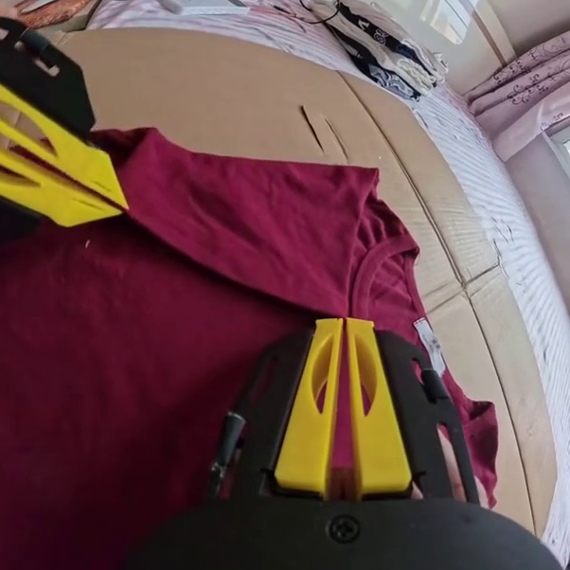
Give me the range from the camera to pixel (294, 174). In inches, please. Leave out the unit.
Answer: 10.3
Report the depth value at pixel (529, 198). In inches, please. Leave out the unit.
Answer: 56.7
Does the camera see pixel (482, 351) at a greater distance than pixel (391, 428)? (Y/N)
Answer: Y.
